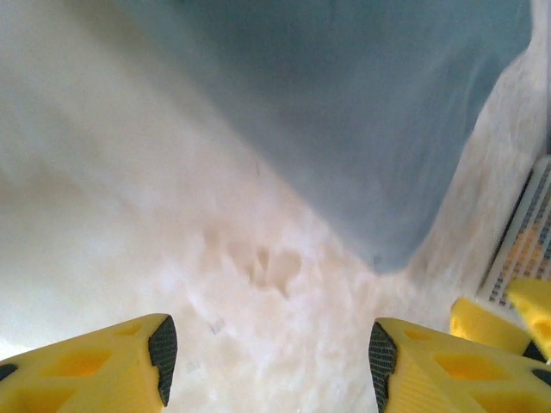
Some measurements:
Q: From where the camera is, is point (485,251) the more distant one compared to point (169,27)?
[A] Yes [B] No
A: A
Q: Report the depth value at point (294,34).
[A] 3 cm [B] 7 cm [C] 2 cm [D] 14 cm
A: D
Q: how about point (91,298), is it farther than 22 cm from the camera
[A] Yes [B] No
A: B
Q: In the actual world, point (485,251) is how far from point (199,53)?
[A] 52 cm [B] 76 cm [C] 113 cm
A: A
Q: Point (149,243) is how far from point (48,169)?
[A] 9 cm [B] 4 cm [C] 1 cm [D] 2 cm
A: B
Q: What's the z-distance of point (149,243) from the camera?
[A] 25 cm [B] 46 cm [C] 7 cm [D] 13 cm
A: D
